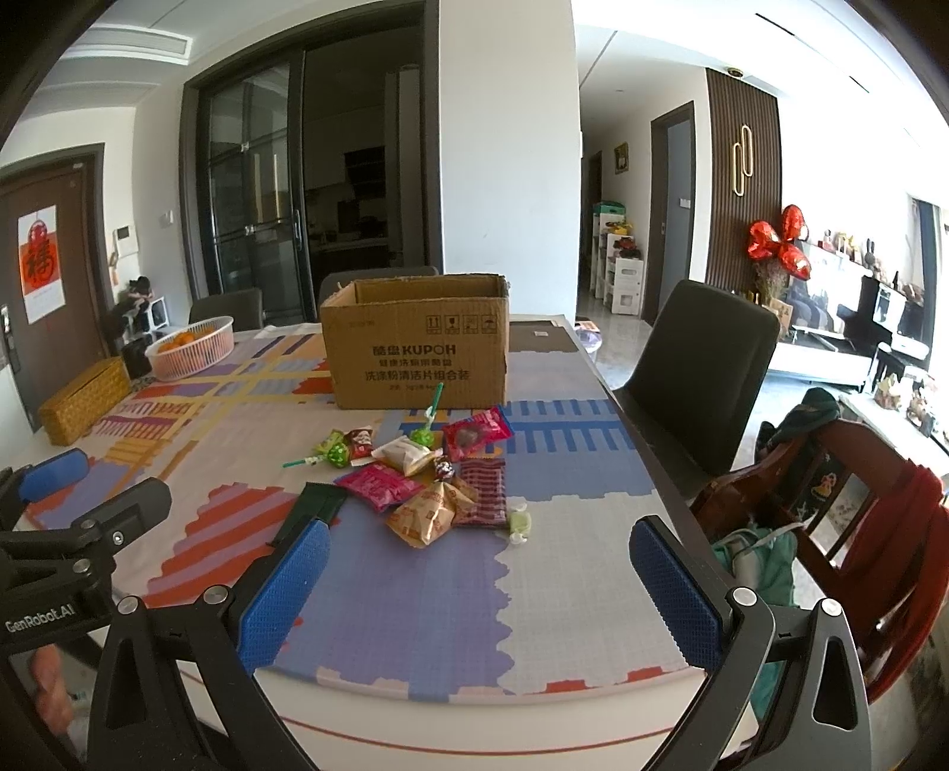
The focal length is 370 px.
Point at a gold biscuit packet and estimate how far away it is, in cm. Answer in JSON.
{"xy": [423, 518], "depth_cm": 27.5}
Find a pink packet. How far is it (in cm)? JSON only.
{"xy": [377, 483], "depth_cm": 33.5}
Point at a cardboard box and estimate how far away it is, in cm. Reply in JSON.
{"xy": [397, 338], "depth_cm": 42.6}
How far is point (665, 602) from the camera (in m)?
0.077
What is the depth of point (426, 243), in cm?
150.7
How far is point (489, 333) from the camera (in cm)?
42.3
